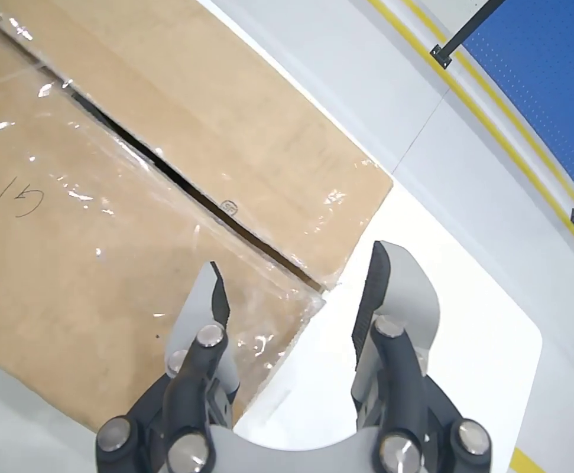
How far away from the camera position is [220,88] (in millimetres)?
191

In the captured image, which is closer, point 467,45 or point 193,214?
point 193,214

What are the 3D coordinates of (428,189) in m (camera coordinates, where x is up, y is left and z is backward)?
(0.212, -0.662, -1.296)

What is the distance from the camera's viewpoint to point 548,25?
1.283 metres

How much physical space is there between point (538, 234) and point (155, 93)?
2.089 meters

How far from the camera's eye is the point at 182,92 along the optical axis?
180 mm

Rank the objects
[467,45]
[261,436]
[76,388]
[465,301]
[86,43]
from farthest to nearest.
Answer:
[467,45] > [465,301] > [261,436] > [86,43] > [76,388]

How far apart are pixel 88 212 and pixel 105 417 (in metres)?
0.097

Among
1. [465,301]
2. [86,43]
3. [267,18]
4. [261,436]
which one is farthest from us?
[267,18]

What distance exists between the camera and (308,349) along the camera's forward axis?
1.108 ft

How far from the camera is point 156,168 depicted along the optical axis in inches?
6.38

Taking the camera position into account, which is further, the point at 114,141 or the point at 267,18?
the point at 267,18

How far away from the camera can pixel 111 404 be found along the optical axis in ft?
0.441

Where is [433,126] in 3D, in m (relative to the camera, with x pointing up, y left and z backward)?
(0.569, -0.757, -1.434)

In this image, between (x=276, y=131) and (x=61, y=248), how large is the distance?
5.47 inches

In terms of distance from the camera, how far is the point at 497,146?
1.616 meters

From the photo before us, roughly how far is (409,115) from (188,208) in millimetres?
1499

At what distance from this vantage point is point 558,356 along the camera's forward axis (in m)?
1.367

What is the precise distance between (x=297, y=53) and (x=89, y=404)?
4.459 feet

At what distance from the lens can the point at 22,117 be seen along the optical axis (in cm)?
14.8

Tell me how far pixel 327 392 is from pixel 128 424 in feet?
0.987

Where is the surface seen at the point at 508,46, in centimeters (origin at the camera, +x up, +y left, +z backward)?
(107.2, -123.6, -146.8)

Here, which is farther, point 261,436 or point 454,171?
point 454,171
